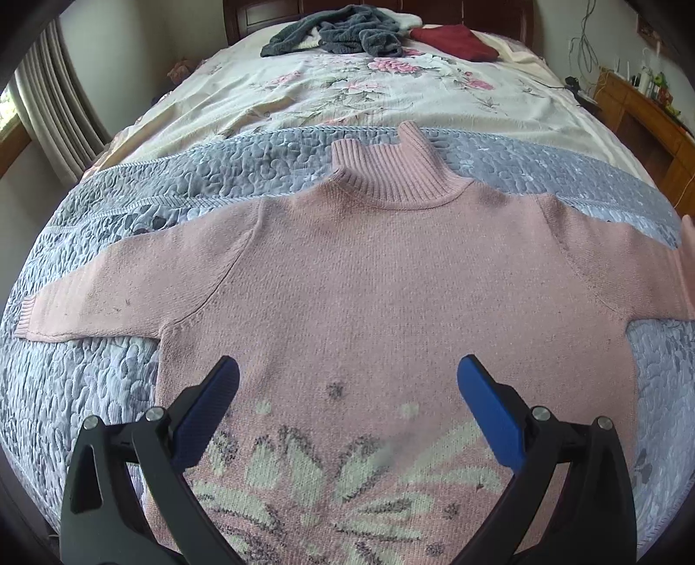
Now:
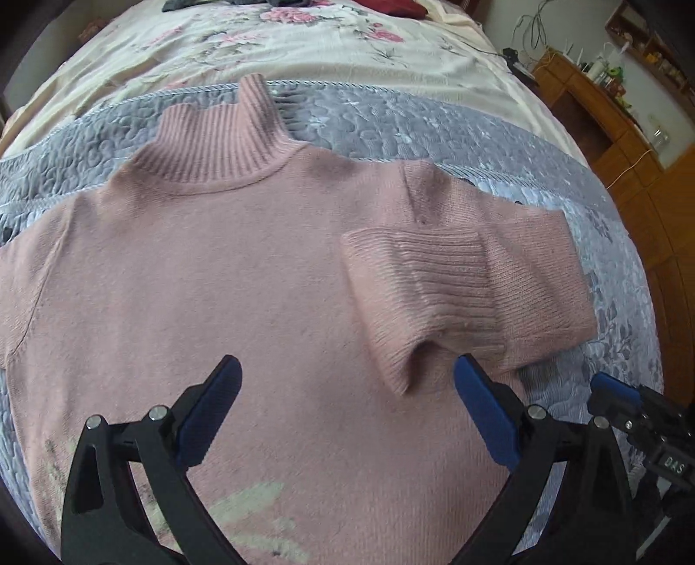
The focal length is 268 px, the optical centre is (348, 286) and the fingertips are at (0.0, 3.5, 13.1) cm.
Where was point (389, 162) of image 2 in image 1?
[524, 195]
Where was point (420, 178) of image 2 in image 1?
[549, 206]
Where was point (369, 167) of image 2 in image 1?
[514, 199]
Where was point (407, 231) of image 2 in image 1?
[550, 243]
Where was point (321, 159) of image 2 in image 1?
[485, 192]
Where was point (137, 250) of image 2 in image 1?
[349, 246]
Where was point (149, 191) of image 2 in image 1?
[355, 202]
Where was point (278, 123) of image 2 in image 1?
[442, 162]
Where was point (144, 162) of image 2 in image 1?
[348, 178]
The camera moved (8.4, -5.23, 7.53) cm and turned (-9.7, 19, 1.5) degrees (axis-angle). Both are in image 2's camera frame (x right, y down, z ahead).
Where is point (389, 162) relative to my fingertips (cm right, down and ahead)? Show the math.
Match in image 1: (524, 195)
Lens distortion: too large to triangulate
Estimated depth ≈ 22.0 cm
Right of the camera ≈ 3.6 cm
Down from the camera ≈ -11.1 cm
From the fingertips = (right, down, depth) - fingertips = (3.6, -11.1, 22.0) - (0.0, 3.5, 13.1) = (3.6, -14.6, 8.9) cm
Between the fingers? no
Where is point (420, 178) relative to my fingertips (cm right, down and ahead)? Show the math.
Match in image 1: (549, 206)
Lens distortion: too large to triangulate
Estimated depth ≈ 20.8 cm
Right of the camera ≈ 6.1 cm
Down from the camera ≈ -9.1 cm
From the fingertips = (right, down, depth) - fingertips = (6.1, -9.1, 20.8) - (0.0, 3.5, 13.1) = (6.1, -12.6, 7.7) cm
Between the fingers? no
